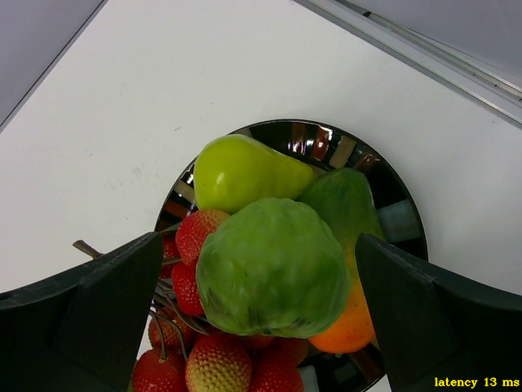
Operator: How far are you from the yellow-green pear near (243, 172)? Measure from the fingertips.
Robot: Around 7.0 cm to the yellow-green pear near (243, 172).
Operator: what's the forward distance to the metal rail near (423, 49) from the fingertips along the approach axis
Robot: The metal rail near (423, 49): 18.9 cm.
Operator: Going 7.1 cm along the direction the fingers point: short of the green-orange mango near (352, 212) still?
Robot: No
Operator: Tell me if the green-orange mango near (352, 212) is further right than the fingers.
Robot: Yes
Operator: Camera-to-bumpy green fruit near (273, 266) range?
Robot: Close to 12.7 cm.
